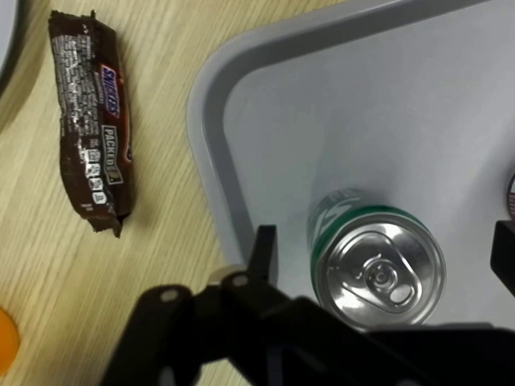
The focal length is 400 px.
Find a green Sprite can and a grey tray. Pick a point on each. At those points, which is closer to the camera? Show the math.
Green Sprite can: pixel (378, 264), depth: about 17.4 cm
Grey tray: pixel (392, 98), depth: about 26.7 cm
Comparison: 17.4 < 26.7
Answer: green Sprite can
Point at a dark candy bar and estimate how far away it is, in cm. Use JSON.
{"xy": [95, 130], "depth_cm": 23.7}
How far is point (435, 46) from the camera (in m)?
0.27
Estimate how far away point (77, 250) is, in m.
0.27
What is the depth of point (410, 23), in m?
0.26
